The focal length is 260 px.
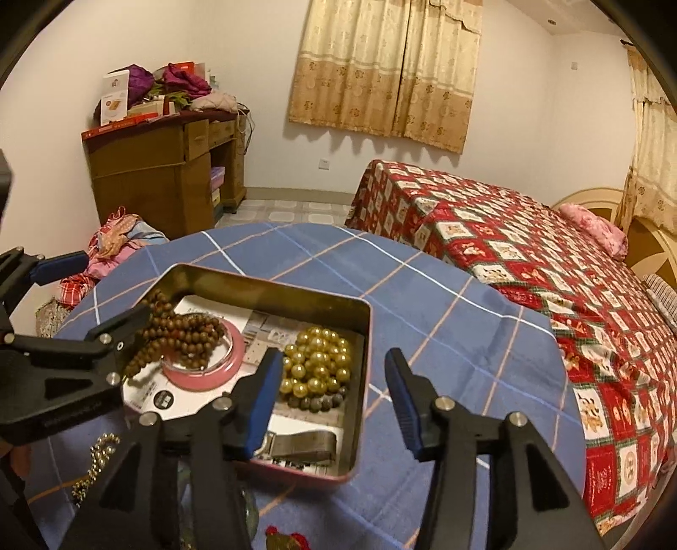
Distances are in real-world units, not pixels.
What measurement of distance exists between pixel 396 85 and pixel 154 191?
1.822 meters

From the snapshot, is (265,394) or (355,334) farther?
(355,334)

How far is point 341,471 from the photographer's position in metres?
0.141

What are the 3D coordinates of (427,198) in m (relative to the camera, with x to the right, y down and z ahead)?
(0.290, -0.269, 0.705)

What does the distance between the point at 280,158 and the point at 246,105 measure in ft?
1.853

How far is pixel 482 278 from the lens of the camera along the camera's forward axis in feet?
1.295

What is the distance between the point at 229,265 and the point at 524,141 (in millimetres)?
2912

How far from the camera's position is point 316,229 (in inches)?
15.56

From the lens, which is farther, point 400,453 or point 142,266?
point 142,266

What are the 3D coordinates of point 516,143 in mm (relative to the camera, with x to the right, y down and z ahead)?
(1837, -1438, 1764)

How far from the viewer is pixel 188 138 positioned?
2.652 feet

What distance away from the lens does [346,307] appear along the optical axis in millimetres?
227

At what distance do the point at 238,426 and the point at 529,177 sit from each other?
3135mm

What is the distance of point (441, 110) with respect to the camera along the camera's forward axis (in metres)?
1.618

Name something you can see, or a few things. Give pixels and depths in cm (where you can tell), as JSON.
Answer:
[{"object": "round tabletop", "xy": [444, 305], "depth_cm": 29.6}, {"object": "pale bead chain", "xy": [95, 465]}]

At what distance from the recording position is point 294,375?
0.185 metres

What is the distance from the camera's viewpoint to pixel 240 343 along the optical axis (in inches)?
8.36

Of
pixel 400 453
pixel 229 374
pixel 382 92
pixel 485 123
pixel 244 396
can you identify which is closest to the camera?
pixel 244 396
